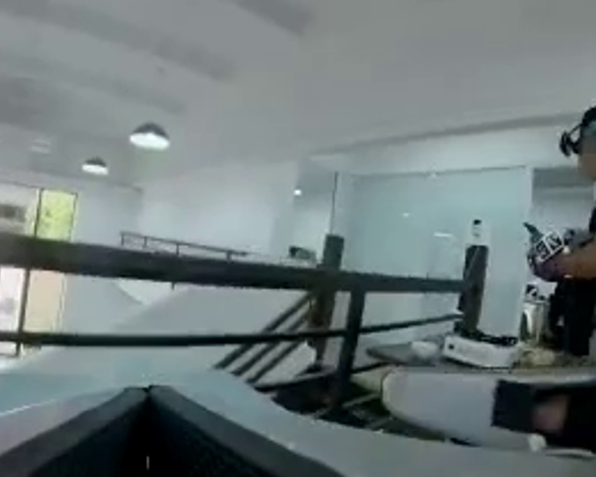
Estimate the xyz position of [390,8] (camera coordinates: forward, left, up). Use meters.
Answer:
(3.655, -1.211, 2.498)

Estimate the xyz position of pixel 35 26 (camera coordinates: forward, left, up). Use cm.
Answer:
(309.9, 316.1, 283.9)

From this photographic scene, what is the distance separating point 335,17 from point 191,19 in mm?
1745

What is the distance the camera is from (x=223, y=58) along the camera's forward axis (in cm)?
455.1

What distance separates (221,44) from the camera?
4.239m

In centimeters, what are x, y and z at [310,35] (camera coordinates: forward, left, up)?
(419.5, -30.9, 255.2)

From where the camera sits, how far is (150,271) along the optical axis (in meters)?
0.814

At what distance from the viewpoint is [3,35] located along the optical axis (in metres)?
3.061

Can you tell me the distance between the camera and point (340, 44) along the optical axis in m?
3.966

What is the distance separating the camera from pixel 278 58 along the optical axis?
453.8 cm

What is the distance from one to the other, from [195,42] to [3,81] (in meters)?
3.558

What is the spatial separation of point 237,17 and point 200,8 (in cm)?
46.4

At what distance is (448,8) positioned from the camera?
3287 mm

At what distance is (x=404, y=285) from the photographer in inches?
72.08

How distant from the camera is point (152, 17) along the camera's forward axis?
11.519 feet

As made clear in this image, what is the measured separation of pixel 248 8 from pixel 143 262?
12.856 feet
